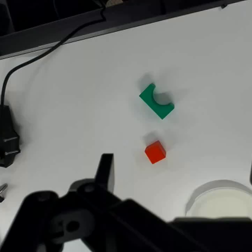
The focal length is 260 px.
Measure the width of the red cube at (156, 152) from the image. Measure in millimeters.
35 mm

